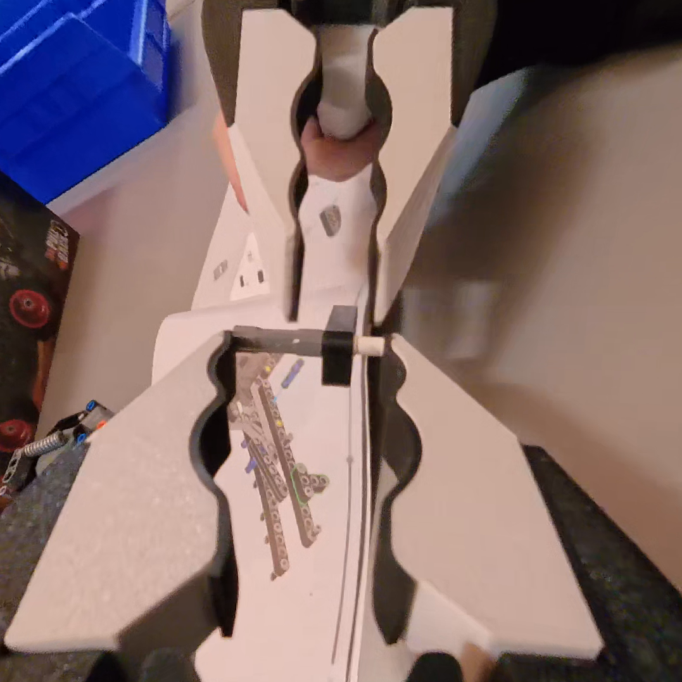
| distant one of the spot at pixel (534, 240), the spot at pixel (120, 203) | The spot at pixel (120, 203). |
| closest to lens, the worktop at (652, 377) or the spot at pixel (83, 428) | The worktop at (652, 377). |
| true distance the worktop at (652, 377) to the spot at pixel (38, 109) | 46.5 centimeters. |
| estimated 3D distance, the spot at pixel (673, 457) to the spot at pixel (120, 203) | 41.6 centimeters. |
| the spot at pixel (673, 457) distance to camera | 17.2 centimeters. |
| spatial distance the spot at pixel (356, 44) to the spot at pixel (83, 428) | 20.4 centimeters. |
